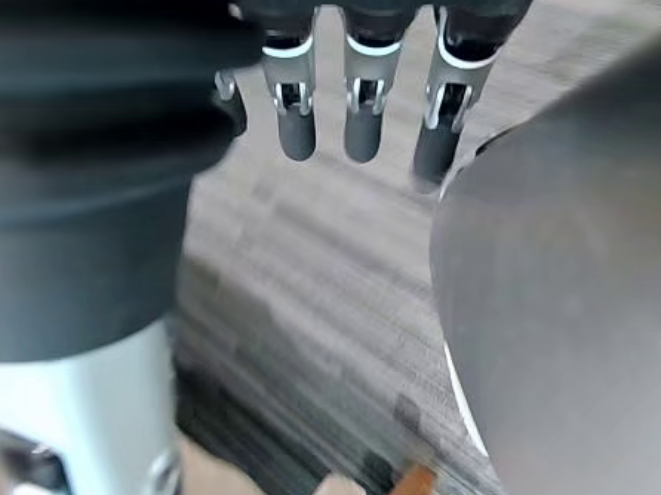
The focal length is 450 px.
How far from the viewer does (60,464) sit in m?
0.071

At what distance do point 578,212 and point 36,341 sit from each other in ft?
0.253

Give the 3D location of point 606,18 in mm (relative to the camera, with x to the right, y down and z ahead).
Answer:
(333, -276, 543)

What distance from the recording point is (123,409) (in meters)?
0.072

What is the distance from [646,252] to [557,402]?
0.074 ft

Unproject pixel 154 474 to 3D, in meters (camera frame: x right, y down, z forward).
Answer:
(-0.032, 0.042, 0.082)

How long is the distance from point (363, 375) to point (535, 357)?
699 mm

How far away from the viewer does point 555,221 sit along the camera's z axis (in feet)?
0.214

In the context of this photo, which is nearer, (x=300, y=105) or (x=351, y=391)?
(x=300, y=105)

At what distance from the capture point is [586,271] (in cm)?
6.0

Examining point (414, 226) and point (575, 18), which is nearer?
point (575, 18)

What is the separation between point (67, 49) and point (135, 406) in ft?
0.181

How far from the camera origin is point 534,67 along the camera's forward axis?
23.09 inches

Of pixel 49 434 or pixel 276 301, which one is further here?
pixel 276 301

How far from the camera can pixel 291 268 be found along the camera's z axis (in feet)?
2.629

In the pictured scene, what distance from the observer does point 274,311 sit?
82.3cm

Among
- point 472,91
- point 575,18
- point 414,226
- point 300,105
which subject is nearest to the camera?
point 472,91

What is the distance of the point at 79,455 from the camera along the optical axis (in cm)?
7.1

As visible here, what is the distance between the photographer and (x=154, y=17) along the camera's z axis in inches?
1.85

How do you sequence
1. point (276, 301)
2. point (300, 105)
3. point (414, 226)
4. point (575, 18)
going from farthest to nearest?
point (276, 301), point (414, 226), point (575, 18), point (300, 105)

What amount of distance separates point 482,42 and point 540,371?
82 mm

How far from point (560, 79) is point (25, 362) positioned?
65.1 centimetres

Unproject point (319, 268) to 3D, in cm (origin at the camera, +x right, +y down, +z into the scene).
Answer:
(-1.9, 3.8, 77.2)
